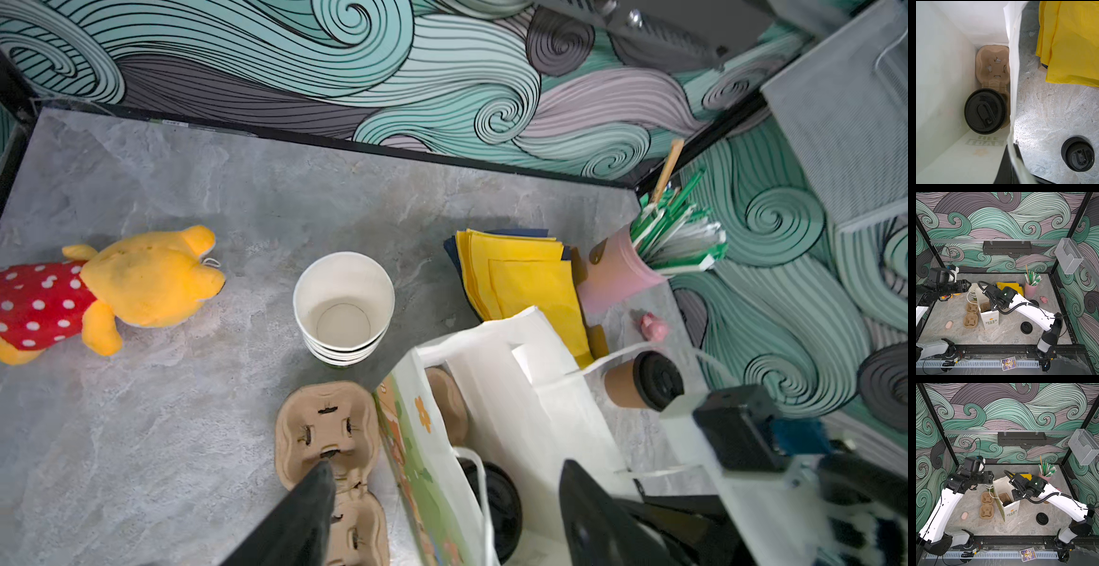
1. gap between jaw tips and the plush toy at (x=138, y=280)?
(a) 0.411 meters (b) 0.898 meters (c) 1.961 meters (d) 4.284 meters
a
